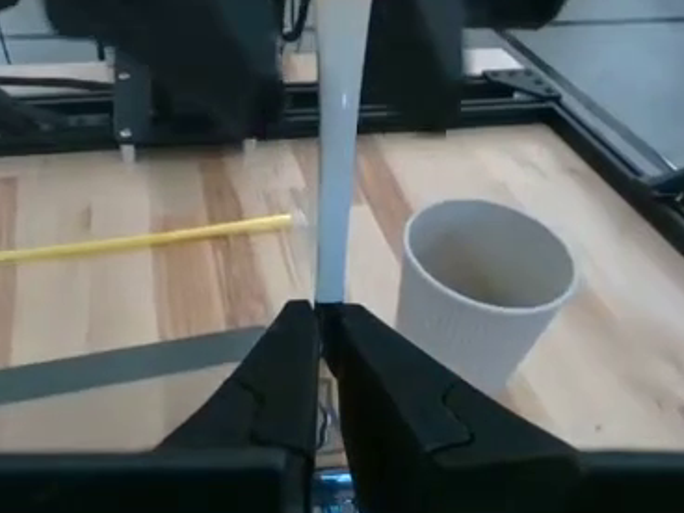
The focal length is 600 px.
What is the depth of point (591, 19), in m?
3.077
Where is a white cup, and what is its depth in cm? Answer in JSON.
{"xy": [487, 279], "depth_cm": 32.4}
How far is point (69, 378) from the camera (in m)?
0.342
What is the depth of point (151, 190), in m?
0.479
